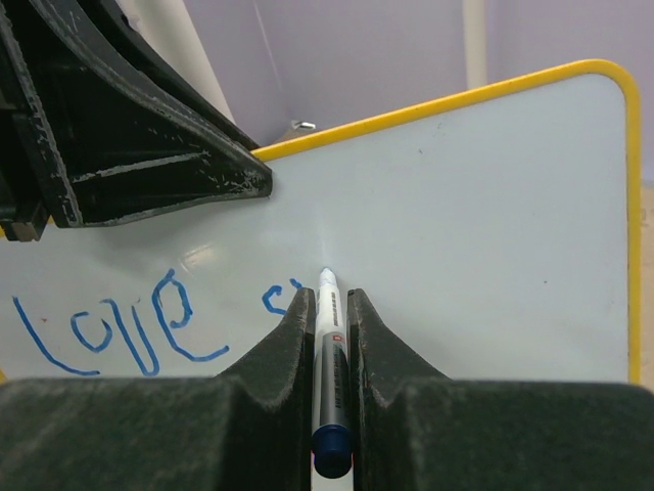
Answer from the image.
Is the spot at column 579, row 117 more remote from the camera than the spot at column 48, row 294? (yes/no) Answer: no
Is the spot at column 296, row 357 more remote from the camera than the spot at column 61, row 160? (yes/no) Answer: no
Is the spot at column 545, row 107 more remote from the camera than the spot at column 502, row 47? (yes/no) Answer: no
Report the depth value at the spot at column 131, row 121. Reply in plain English. Answer: The camera sees the spot at column 131, row 121 at a depth of 16.2 cm.
Please estimate how far the spot at column 296, row 357 lies from the spot at column 61, row 160. Reply in plain English. Answer: The straight-line distance between the spot at column 296, row 357 and the spot at column 61, row 160 is 12.3 cm.
Give an estimate of the distance between the spot at column 131, row 121 and the spot at column 545, row 107. Reply in plain English. Answer: The distance separating the spot at column 131, row 121 and the spot at column 545, row 107 is roughly 16.4 cm.
